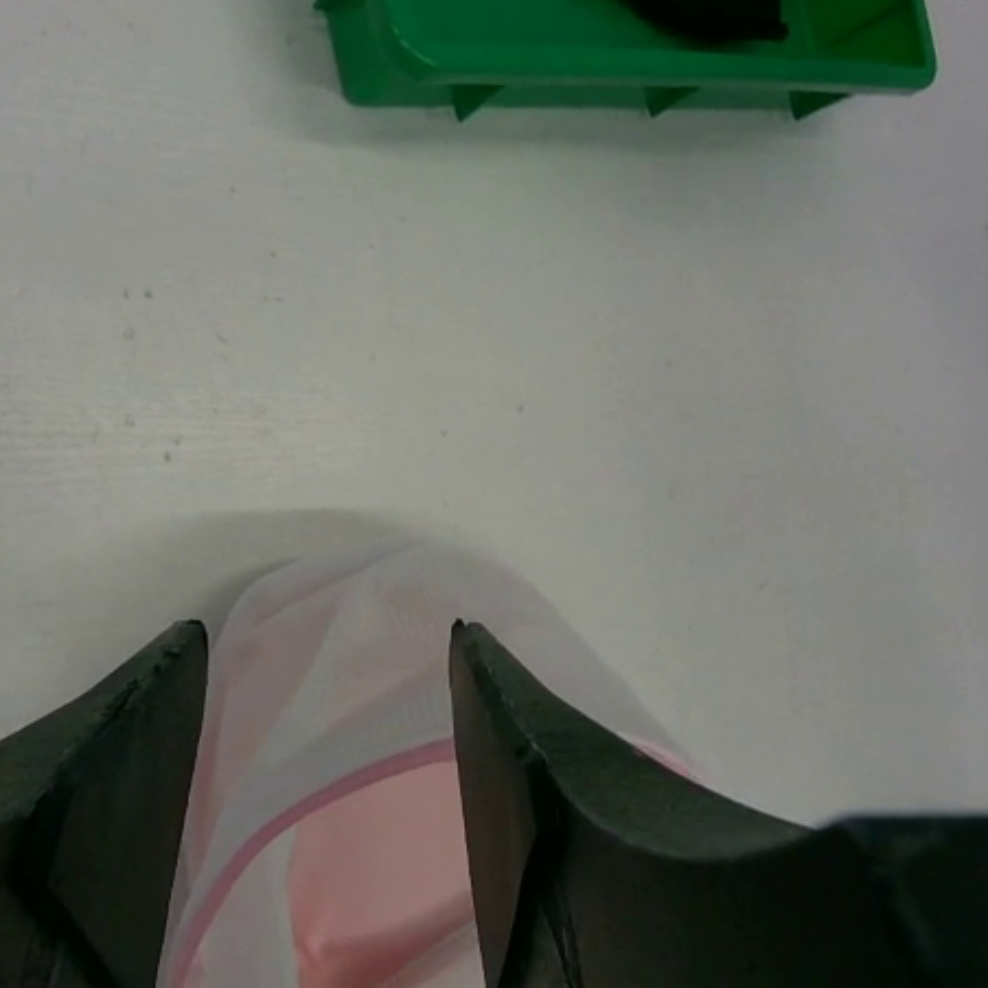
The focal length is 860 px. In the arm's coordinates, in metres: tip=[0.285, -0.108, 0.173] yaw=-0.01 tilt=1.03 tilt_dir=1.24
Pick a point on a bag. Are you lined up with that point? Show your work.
Bag: at (331, 831)
Spot straight below the gripper: (129, 598)
Offset right in the image ≈ 0.067 m
Offset up in the image ≈ -0.080 m
Image right, in the arm's axes = (cos(yaw), sin(yaw)) = (cos(-0.01), sin(-0.01)) = (1.000, -0.010)
Image up, in the arm's axes = (-sin(yaw), cos(yaw)) = (0.010, 1.000)
Move = offset right · image right + offset up · image up = 0.067 · (1.000, -0.010) + (-0.080) · (0.010, 1.000) = (0.066, -0.081) m
Target = tip + move = (0.285, -0.108) + (0.066, -0.081) = (0.351, -0.189) m
Distance to move = √(0.066² + (-0.081)²) = 0.104 m
Lined up (within 0.02 m)? 0.104 ≥ 0.02, so no
